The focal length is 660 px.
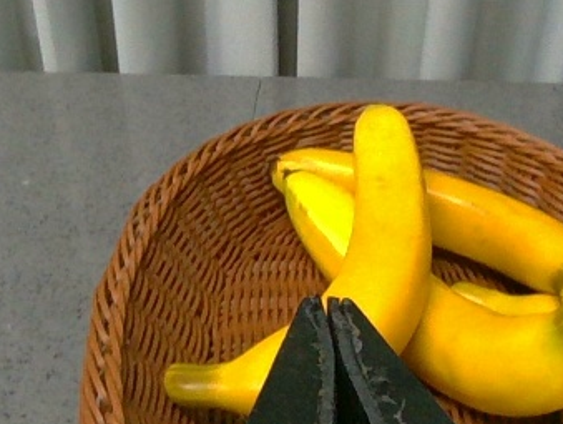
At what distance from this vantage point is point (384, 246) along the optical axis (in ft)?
0.937

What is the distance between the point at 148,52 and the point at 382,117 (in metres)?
0.348

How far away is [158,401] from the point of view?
26.7cm

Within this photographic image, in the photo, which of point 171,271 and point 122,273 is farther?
point 171,271

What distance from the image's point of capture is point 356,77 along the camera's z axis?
2.132ft

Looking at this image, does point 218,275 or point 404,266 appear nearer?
point 404,266

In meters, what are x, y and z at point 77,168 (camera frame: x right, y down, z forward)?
(-0.150, -0.032, 0.477)

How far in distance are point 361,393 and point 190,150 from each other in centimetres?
43.8

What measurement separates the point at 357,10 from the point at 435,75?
97 millimetres

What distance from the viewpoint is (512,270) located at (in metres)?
0.341

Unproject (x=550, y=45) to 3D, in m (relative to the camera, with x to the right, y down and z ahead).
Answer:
(0.249, -0.154, 0.613)

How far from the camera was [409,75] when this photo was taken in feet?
2.104

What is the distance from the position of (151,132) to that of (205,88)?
3.71 inches

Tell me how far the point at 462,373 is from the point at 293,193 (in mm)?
132

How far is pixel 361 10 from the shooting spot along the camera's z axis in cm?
61.4

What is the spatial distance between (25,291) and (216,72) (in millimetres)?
345

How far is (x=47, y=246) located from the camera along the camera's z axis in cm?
40.1

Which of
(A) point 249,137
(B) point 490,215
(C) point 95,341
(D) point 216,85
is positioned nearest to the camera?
(C) point 95,341

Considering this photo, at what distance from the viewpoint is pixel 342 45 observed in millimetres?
626

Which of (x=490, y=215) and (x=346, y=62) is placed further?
(x=346, y=62)

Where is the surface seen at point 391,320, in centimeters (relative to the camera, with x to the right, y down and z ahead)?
(4.3, 4.2, 26.7)

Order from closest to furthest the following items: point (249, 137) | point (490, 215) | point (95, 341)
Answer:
point (95, 341) < point (490, 215) < point (249, 137)

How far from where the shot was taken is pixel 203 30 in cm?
63.6
